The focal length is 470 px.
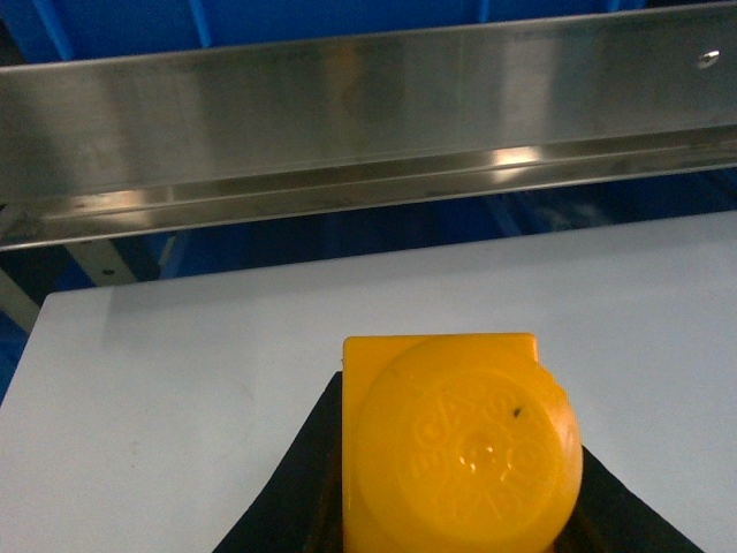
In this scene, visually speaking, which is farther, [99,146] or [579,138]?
[579,138]

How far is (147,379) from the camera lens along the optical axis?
0.31m

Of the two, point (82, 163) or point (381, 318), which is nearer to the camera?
point (82, 163)

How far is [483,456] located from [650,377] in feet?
0.95

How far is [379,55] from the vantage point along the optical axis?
22.7cm

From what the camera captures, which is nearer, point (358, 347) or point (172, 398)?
point (358, 347)

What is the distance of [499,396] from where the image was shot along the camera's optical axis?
0.211ft

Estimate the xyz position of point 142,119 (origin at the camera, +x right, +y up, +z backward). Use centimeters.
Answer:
(-12.0, 8.6, -23.4)

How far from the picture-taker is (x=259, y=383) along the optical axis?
303mm

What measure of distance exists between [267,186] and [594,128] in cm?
20.1

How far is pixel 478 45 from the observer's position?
9.15 inches

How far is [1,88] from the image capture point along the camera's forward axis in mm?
215

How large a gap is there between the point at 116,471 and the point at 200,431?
5.1 cm

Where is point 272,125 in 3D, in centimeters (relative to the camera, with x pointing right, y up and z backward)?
(-5.6, 8.6, -24.4)

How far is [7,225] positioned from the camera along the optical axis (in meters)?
0.28

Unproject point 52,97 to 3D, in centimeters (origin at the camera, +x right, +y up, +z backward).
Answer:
(-15.7, 9.2, -22.1)

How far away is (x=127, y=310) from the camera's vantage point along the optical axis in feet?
1.14

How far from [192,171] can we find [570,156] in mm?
231

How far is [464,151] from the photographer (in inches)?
10.96

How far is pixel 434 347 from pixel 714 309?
35.2cm

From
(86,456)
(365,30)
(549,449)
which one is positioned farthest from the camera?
(86,456)

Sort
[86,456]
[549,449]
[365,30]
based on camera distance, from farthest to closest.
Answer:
[86,456] > [365,30] > [549,449]

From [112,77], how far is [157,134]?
3.1cm
